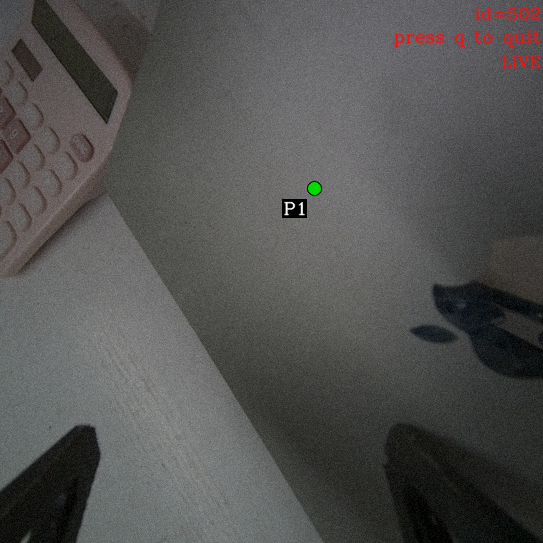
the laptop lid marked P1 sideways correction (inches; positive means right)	1.0
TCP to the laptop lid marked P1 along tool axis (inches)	1.4
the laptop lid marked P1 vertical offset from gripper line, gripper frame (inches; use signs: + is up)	2.6
